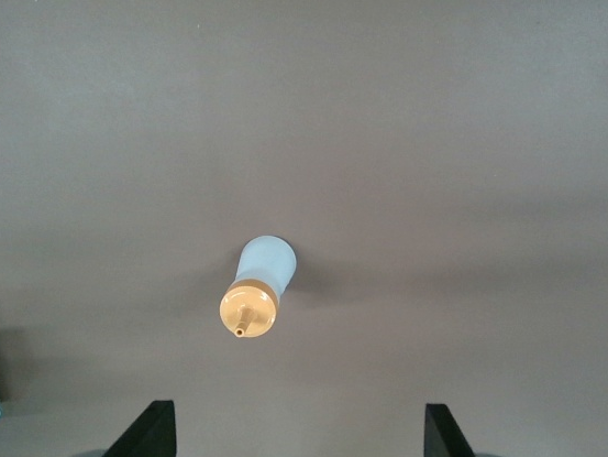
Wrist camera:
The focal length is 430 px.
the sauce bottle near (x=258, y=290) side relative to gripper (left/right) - left
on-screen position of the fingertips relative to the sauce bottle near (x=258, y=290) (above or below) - below
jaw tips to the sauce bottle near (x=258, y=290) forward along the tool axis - 23.3 centimeters
